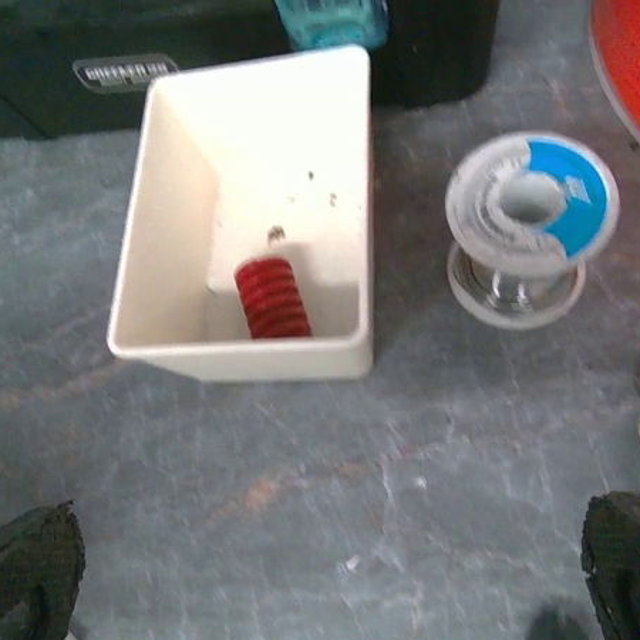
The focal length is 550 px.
Operator: What's the physical length of the solder spool at <532, 198>? Roughly is fine. Write numbers in words.
Robot: eighty-eight millimetres
Operator: how wide the solder spool at <532, 198> is? Roughly is fine. Write numbers in words.
Robot: fifty-nine millimetres
Operator: Can you see whether the white bin or the large red spring at <266, 283> is farther from the camera?
Robot: the white bin
Operator: Report the depth value at the solder spool at <532, 198>. Roughly is fine. Write numbers in words.
Robot: two hundred nineteen millimetres
